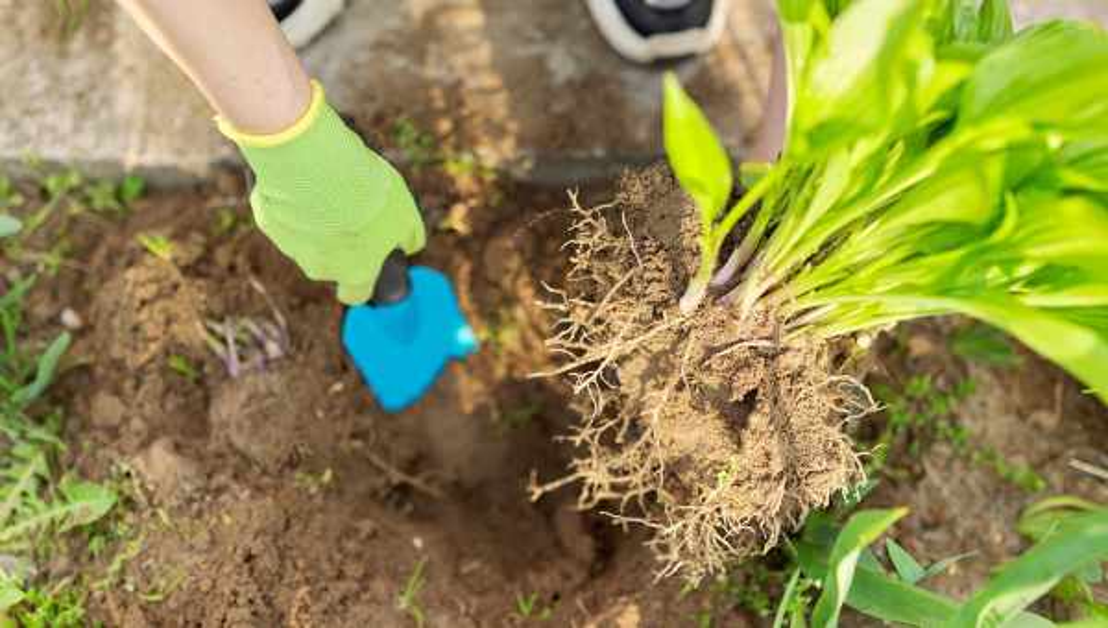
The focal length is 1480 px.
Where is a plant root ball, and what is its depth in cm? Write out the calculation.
Pixel: (689, 394)
Endpoints: (575, 198), (774, 542)
Size in the image = √((774 - 575)² + (542 - 198)²) = 397 px
Real size ≈ 22.8 cm
Distance from the camera = focal length · real size / size in the image = 1480 · 22.8 / 397 = 85.0 cm
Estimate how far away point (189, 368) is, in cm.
100.6
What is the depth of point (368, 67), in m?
1.11
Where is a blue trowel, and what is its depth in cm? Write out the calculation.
Pixel: (407, 333)
Endpoints: (385, 409), (425, 266)
Size in the image = √((425 - 385)² + (409 - 266)²) = 148 px
Real size ≈ 10.4 cm
Distance from the camera = focal length · real size / size in the image = 1480 · 10.4 / 148 = 104.0 cm
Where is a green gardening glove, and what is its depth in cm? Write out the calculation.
Pixel: (329, 200)
Endpoints: (220, 119), (383, 263)
Size in the image = √((383 - 220)² + (263 - 119)²) = 217 px
Real size ≈ 12.3 cm
Distance from the camera = focal length · real size / size in the image = 1480 · 12.3 / 217 = 83.9 cm
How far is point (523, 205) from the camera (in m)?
1.10
